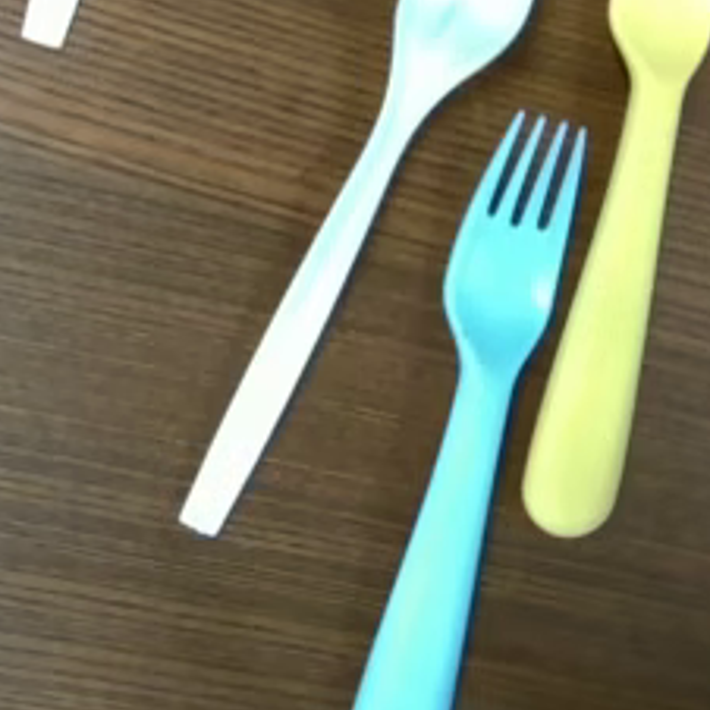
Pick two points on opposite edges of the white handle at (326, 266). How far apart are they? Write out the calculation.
Real size ~ 10.2 cm
Edges: (195, 530), (401, 117)
Size in pixels = sqrt((401 - 195)**2 + (530 - 117)**2) = 462 px
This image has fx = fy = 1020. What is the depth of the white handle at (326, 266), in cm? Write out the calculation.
Distance from the camera = focal length * real size / size in pixels = 1020 * 10.2 / 462 = 22.5 cm
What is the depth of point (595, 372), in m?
0.23
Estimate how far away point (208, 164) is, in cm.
22.6
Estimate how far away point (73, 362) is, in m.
0.22
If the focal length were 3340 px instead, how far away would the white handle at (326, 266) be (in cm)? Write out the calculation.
Distance from the camera = focal length * real size / size in pixels = 3340 * 10.2 / 462 = 73.7 cm
